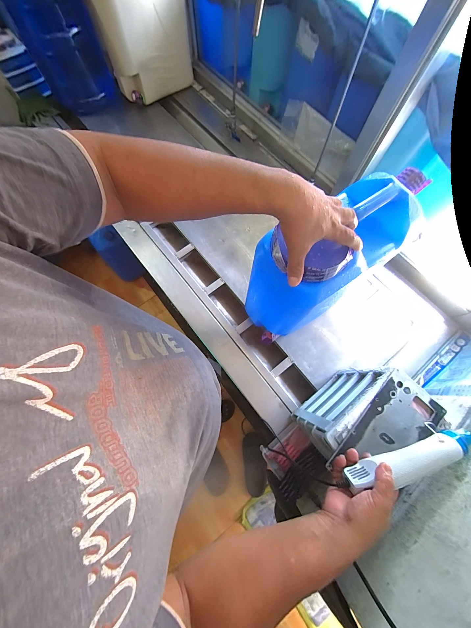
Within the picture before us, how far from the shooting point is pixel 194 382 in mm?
353

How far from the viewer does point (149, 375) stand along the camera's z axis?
11.70 inches

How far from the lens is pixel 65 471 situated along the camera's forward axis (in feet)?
0.552

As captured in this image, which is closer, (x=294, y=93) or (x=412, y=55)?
(x=412, y=55)

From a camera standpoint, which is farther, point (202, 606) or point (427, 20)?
point (427, 20)

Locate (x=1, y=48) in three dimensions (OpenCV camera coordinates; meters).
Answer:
(-1.007, -1.143, 1.013)

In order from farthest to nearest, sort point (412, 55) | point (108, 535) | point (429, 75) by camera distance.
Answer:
1. point (429, 75)
2. point (412, 55)
3. point (108, 535)

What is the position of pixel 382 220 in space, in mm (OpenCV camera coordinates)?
(283, -179, 452)

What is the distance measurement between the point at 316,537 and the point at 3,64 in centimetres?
195.6

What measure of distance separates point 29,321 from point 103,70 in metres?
1.584

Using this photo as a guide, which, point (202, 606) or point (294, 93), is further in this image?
point (294, 93)

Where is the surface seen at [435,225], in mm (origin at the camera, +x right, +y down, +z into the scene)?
(643, -283, 755)

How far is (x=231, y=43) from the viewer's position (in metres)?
1.049

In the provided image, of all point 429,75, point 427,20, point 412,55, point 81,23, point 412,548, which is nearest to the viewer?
point 412,548

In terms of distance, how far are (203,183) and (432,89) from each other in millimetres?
764

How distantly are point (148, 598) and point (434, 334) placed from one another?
1.009 metres

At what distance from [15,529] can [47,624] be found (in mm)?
50

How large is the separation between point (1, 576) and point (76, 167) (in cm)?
29.2

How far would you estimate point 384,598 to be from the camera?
0.320m

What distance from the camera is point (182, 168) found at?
9.89 inches

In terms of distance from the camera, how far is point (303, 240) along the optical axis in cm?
31.3

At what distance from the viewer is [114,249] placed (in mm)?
1223

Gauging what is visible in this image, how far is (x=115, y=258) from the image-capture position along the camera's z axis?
1.264 m
